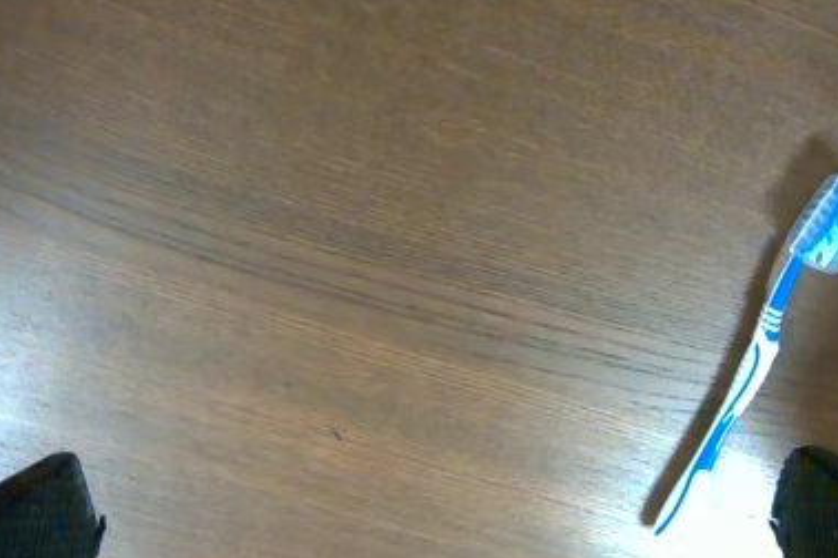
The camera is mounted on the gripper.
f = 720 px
can u tell if the blue toothbrush is left or right of gripper
Answer:
Right.
How much more must the gripper move forward for its fingers to be level with the blue toothbrush? I need it in mm.
Answer:
Around 181 mm.
